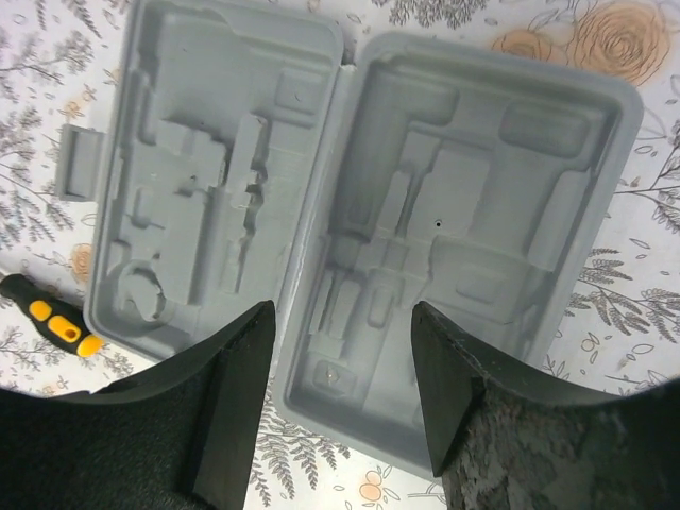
If we only count the gripper's forward direction, how far is the grey case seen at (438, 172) from the fingertips? Roughly is fine.
Close to 78 millimeters.
Left or right of the gripper: the black-and-orange screwdriver?
Left, as far as I can tell.
Estimate the distance between the camera and the black-and-orange screwdriver. Roughly is fine.
It's 260 millimeters away.
What's the left-right separation from the fingertips to the grey case? Roughly is fine.
Close to 45 millimeters to the right.
